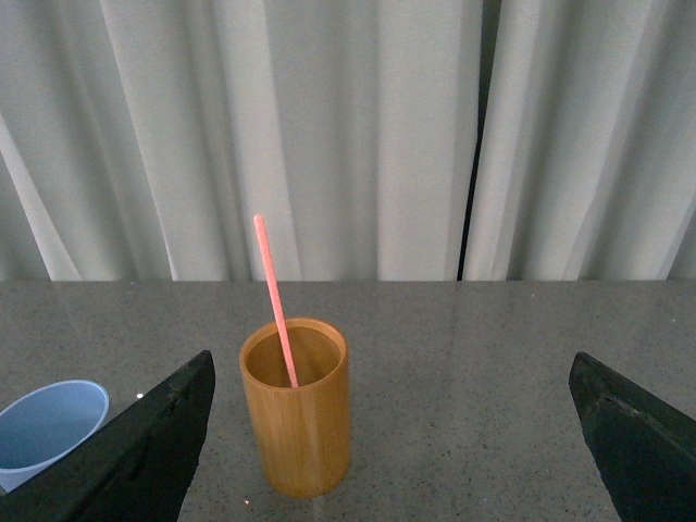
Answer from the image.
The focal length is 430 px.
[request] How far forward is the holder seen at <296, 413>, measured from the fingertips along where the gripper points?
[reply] about 5.2 inches
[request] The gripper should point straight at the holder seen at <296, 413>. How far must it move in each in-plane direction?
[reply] 1.8 inches left, 6.6 inches down
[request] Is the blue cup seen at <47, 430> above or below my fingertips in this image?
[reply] below
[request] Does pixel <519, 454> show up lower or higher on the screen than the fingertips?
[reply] lower
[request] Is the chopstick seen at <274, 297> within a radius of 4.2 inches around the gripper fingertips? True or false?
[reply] false
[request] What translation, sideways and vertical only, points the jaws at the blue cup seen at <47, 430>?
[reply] 9.4 inches left, 8.0 inches down
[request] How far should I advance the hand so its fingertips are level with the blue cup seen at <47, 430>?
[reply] about 5.7 inches
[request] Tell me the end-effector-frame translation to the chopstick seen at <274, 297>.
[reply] 2.6 inches left, 4.8 inches down, 8.1 inches forward
